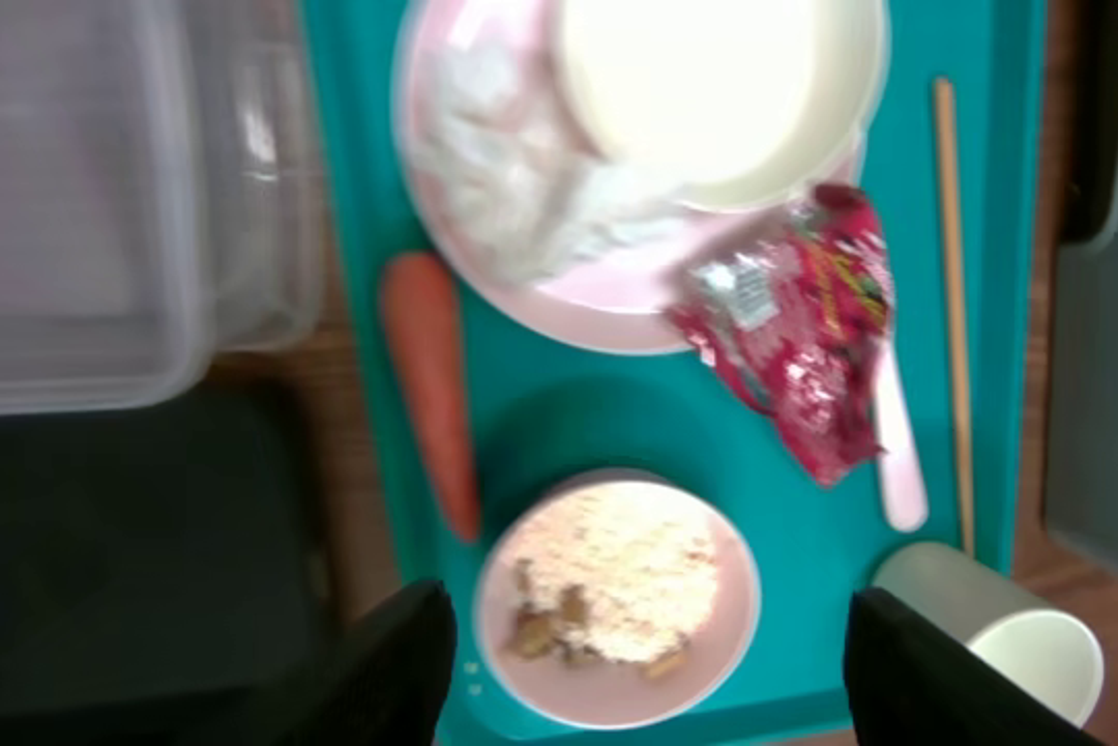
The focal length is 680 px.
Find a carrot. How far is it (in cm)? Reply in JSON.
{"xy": [417, 299], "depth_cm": 26.8}
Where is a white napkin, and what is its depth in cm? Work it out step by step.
Position in the image: (551, 206)
Edge pixels: (472, 250), (568, 130)
Apparent span = √((568 - 472)² + (250 - 130)²) = 154 px
Physical span ≈ 5.9 cm
Depth = focal length × physical span / apparent span = 680 × 5.9 / 154 = 26.1 cm
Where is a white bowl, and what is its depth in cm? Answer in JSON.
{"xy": [721, 90], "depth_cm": 28.4}
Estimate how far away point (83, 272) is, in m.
0.263
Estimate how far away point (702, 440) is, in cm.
32.6
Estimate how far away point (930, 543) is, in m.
0.352
